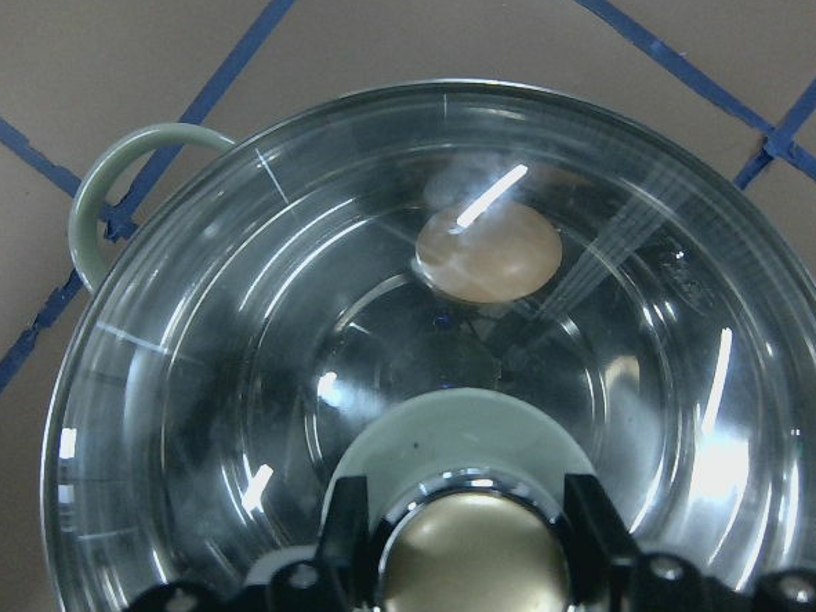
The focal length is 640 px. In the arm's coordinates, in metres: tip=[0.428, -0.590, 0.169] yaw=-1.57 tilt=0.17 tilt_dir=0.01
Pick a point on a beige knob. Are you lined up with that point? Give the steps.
Beige knob: at (470, 557)
Spot straight below the gripper: (464, 511)
Gap right in the picture ≈ -0.001 m
Gap up in the picture ≈ -0.002 m
Picture right, in the arm's axes = (cos(yaw), sin(yaw)) = (cos(-1.57), sin(-1.57)) = (0.001, -1.000)
Picture up, in the arm's axes = (-sin(yaw), cos(yaw)) = (1.000, 0.001)
Move = gap right × picture right + gap up × picture up = -0.001 × (0.001, -1.000) + (-0.002) × (1.000, 0.001) = (-0.002, 0.001) m
Goal = tip + move = (0.428, -0.590) + (-0.002, 0.001) = (0.426, -0.589) m
Length of the move = √((-0.002)² + 0.001²) = 0.002 m
Lined up (within 0.02 m)? 0.002 < 0.02, so yes
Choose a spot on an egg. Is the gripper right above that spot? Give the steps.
Egg: at (486, 250)
Spot straight below the gripper: (464, 511)
Gap right in the picture ≈ 0.017 m
Gap up in the picture ≈ 0.076 m
Picture right, in the arm's axes = (cos(yaw), sin(yaw)) = (cos(-1.57), sin(-1.57)) = (0.001, -1.000)
Picture up, in the arm's axes = (-sin(yaw), cos(yaw)) = (1.000, 0.001)
Move = gap right × picture right + gap up × picture up = 0.017 × (0.001, -1.000) + 0.076 × (1.000, 0.001) = (0.076, -0.017) m
Goal = tip + move = (0.428, -0.590) + (0.076, -0.017) = (0.504, -0.607) m
Length of the move = √(0.076² + (-0.017)²) = 0.078 m
Lined up (within 0.02 m)? 0.078 ≥ 0.02, so no
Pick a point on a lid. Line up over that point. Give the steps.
Lid: at (221, 365)
Spot straight below the gripper: (464, 511)
Gap right in the picture ≈ -0.084 m
Gap up in the picture ≈ 0.032 m
Picture right, in the arm's axes = (cos(yaw), sin(yaw)) = (cos(-1.57), sin(-1.57)) = (0.001, -1.000)
Picture up, in the arm's axes = (-sin(yaw), cos(yaw)) = (1.000, 0.001)
Move = gap right × picture right + gap up × picture up = -0.084 × (0.001, -1.000) + 0.032 × (1.000, 0.001) = (0.032, 0.084) m
Goal = tip + move = (0.428, -0.590) + (0.032, 0.084) = (0.460, -0.506) m
Length of the move = √(0.032² + 0.084²) = 0.090 m
Lined up before moving (within 0.02 m)? 0.090 ≥ 0.02, so no
